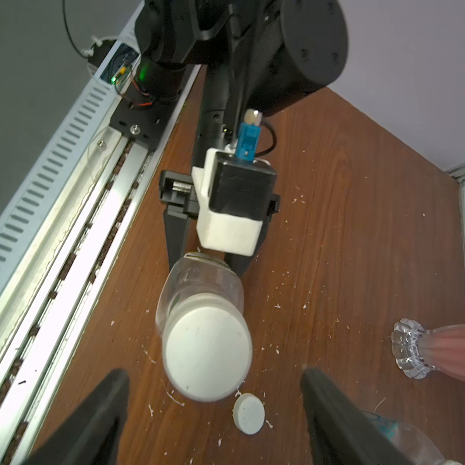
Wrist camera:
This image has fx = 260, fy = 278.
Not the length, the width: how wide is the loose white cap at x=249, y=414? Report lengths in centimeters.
4.7 cm
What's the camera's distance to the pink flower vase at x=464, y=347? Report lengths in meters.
0.353 m
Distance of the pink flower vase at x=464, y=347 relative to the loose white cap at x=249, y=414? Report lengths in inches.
12.0 in
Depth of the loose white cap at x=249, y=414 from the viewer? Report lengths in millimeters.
336 mm
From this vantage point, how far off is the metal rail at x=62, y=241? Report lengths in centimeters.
31.3 cm
